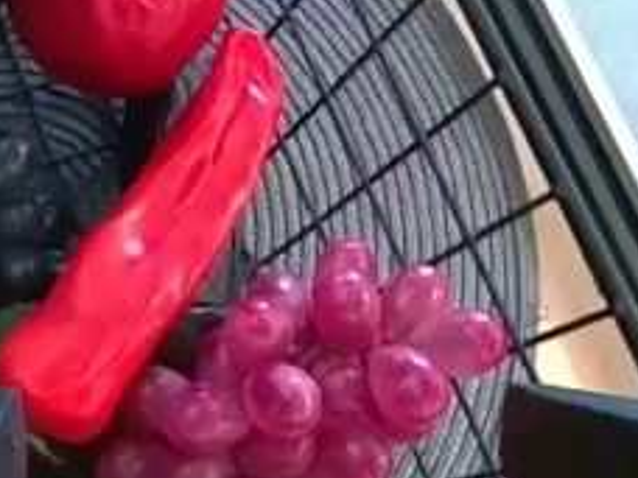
further back: pixel (205, 146) or pixel (589, 345) = pixel (589, 345)
pixel (589, 345)–pixel (32, 389) distance (millimetres) = 214
estimated 3D distance, pixel (407, 429) to pixel (93, 342) (millimetres) = 79
camera-to-pixel (407, 429) distance (millimetres) = 224
camera range to pixel (32, 389) (millimetres) = 205
depth at pixel (107, 420) (millimetres) = 224
pixel (93, 342) z-depth (millimetres) = 212
distance from camera to pixel (113, 373) (millimetres) = 214
